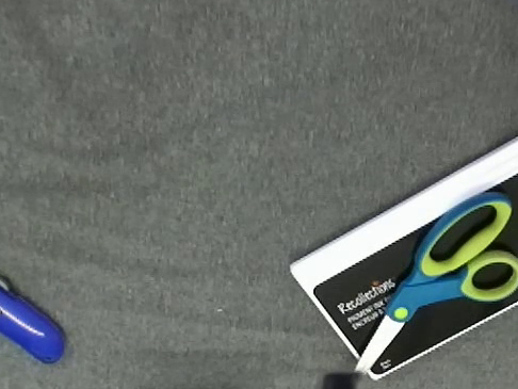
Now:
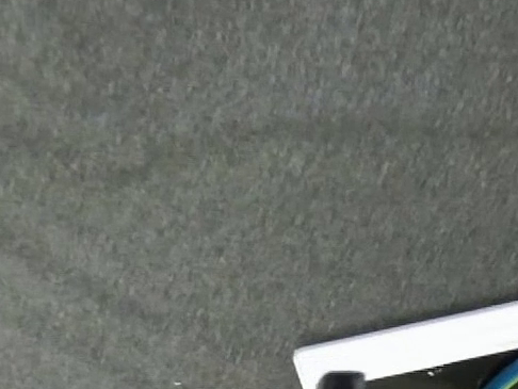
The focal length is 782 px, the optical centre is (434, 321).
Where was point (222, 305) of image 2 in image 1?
[233, 251]
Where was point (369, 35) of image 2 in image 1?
[275, 56]
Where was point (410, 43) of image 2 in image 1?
[303, 53]
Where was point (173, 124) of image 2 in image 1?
[168, 150]
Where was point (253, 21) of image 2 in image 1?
[197, 69]
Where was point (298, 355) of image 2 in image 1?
[293, 268]
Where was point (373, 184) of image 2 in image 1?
[307, 147]
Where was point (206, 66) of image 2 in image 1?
[176, 106]
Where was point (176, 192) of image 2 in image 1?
[181, 190]
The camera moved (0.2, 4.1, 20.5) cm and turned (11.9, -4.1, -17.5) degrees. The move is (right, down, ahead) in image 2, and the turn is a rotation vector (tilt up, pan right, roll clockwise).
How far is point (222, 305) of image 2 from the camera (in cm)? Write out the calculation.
Match in image 1: (233, 251)
Lens distortion: small
With the camera's turn undone = (233, 251) rotated by (-11.9, 4.1, 17.5) degrees = (297, 363)
Shift in x = 297 - 222 = 75 px
Pixels from centre = 297 - 434 = -137 px
Depth = (focal length × move right - pixels from centre × move ahead) / shift = (782 × 0.2 - (-137) × 20.5) / 75 = (156.4 - (-2808.5)) / 75 = 2964.9 / 75 = 39.5 cm
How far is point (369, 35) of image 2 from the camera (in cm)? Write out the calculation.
Match in image 1: (275, 56)
Lens distortion: small
With the camera's turn undone = (275, 56) rotated by (-11.9, 4.1, 17.5) degrees = (396, 202)
Shift in y = 202 - 35 = 167 px
Pixels from centre = 202 - 321 = -119 px
Depth = (focal length × move down - pixels from centre × move ahead) / shift = (782 × 4.1 - (-119) × 20.5) / 167 = (3206.2 - (-2439.5)) / 167 = 5645.7 / 167 = 33.8 cm
